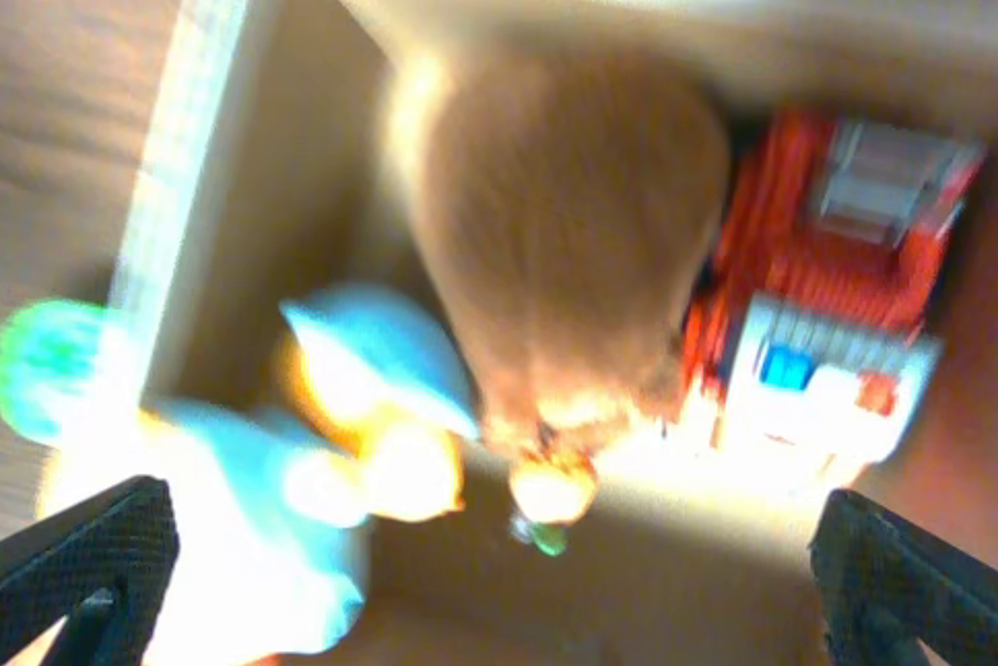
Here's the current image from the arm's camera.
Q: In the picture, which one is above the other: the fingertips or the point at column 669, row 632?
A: the fingertips
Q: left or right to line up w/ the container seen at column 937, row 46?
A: right
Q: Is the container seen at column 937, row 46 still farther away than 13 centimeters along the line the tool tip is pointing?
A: nope
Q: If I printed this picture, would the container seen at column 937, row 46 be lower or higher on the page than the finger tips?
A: higher
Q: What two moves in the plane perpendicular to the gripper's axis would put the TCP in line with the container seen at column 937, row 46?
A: right by 8.6 centimeters, up by 6.2 centimeters
